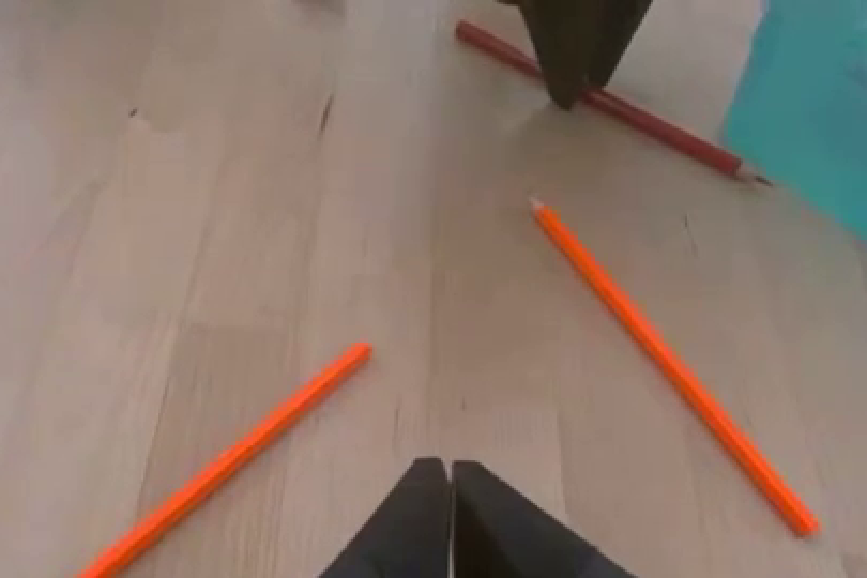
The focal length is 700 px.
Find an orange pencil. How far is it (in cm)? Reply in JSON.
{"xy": [797, 514], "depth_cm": 23.3}
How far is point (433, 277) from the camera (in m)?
0.283
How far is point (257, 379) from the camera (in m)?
0.253
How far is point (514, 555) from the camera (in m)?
0.074
